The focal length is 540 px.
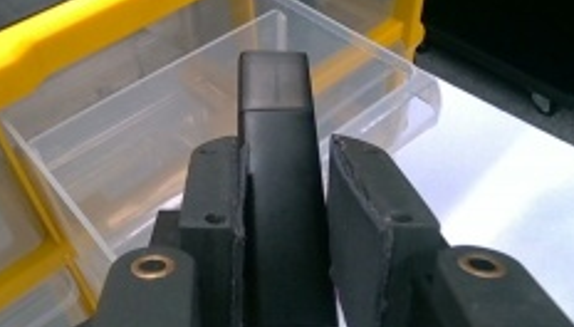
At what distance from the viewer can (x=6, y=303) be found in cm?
22.1

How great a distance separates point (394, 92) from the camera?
177 mm

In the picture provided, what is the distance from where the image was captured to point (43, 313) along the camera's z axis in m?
0.234

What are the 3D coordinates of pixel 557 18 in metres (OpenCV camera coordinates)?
(0.609, -0.329, 1.277)

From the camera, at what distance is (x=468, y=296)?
0.068 metres

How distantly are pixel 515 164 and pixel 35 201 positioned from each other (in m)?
0.468

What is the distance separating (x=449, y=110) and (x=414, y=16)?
0.281 metres

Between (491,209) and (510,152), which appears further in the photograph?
(510,152)

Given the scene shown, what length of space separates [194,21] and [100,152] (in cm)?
6.9

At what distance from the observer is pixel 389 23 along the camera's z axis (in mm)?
343

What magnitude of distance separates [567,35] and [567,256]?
0.981 meters

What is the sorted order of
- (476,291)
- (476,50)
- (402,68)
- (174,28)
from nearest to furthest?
1. (476,291)
2. (402,68)
3. (174,28)
4. (476,50)

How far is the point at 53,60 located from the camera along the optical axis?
6.91 inches

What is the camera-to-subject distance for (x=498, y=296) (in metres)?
0.069

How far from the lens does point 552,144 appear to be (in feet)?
1.853

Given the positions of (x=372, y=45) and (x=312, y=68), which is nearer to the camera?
(x=372, y=45)

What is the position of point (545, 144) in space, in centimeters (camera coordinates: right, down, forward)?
(25.6, -1.9, 56.5)
